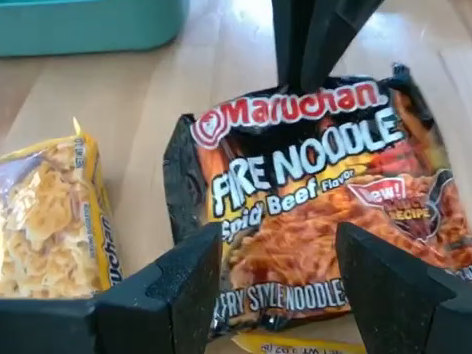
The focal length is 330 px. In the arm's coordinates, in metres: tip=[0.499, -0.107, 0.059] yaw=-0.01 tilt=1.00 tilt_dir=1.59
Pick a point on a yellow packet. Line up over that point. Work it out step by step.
Yellow packet: pixel (19, 242)
Going straight down, the gripper lands at: (276, 265)
Error right in the picture ≈ -0.110 m
Error up in the picture ≈ 0.011 m
Picture right, in the arm's axes = (cos(yaw), sin(yaw)) = (cos(-0.01), sin(-0.01)) = (1.000, -0.010)
Picture up, in the arm's axes = (-sin(yaw), cos(yaw)) = (0.010, 1.000)
Move = error right × picture right + error up × picture up = -0.110 × (1.000, -0.010) + 0.011 × (0.010, 1.000) = (-0.110, 0.012) m
Goal = tip + move = (0.499, -0.107) + (-0.110, 0.012) = (0.389, -0.095) m
Length of the move = √((-0.110)² + 0.012²) = 0.111 m
Lined up before moving (within 0.02 m)? 0.111 ≥ 0.02, so no
